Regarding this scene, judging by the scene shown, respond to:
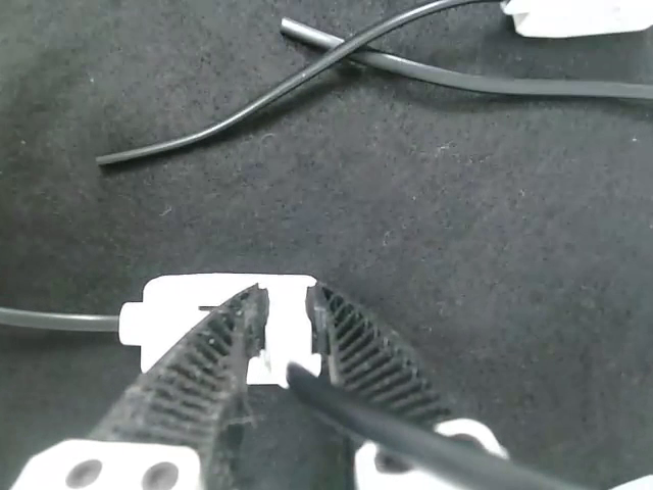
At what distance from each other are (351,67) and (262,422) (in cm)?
11.4

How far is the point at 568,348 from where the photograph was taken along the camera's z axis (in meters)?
0.152

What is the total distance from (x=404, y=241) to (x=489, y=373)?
5.1cm

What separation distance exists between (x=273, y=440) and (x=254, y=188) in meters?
0.078

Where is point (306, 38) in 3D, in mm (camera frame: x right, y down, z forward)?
(-4, -62, 143)

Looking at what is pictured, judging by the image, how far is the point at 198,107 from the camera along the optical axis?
0.468 feet

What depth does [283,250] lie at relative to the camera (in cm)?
14.5

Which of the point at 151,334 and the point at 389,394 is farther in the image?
the point at 151,334

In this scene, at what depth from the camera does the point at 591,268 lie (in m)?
0.153

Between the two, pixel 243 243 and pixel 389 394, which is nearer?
pixel 389 394

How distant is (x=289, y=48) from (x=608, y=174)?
0.112 m

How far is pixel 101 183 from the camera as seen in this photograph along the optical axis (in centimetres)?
14.1

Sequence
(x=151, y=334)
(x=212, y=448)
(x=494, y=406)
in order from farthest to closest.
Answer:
(x=494, y=406) → (x=151, y=334) → (x=212, y=448)

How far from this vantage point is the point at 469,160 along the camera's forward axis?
150 millimetres

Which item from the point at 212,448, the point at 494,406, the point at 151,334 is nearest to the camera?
the point at 212,448

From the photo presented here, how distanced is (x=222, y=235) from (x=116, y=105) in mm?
50

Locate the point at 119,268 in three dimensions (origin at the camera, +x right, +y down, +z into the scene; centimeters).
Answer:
(-6.1, 0.9, 14.1)

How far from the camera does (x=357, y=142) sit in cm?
14.7

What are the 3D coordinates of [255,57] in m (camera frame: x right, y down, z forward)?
(-0.020, -0.056, 0.144)

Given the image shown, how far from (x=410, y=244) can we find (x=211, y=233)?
0.063 metres

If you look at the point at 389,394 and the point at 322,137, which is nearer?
the point at 389,394

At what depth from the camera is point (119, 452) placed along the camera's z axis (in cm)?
7.4

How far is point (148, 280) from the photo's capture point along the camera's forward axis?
0.464 feet
